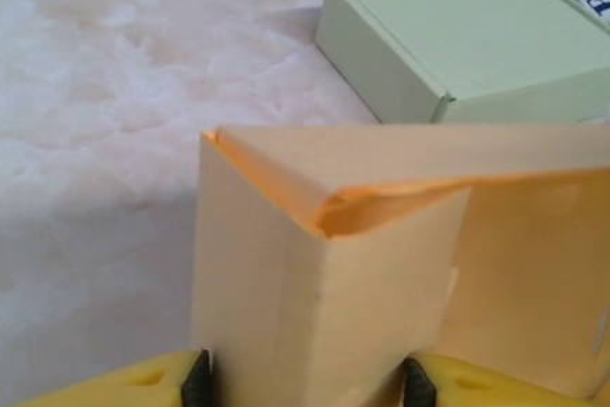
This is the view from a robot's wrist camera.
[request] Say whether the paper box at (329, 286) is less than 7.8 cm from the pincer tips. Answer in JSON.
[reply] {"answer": true}
